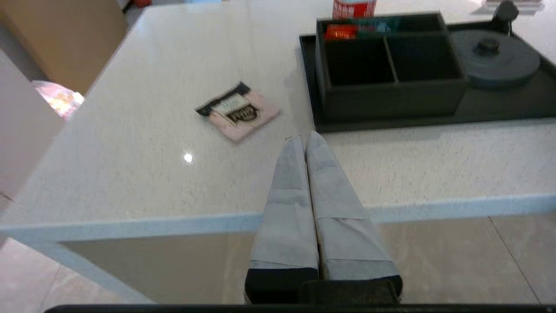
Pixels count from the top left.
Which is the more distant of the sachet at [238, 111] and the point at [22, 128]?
The point at [22, 128]

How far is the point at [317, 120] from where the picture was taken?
35.8 centimetres

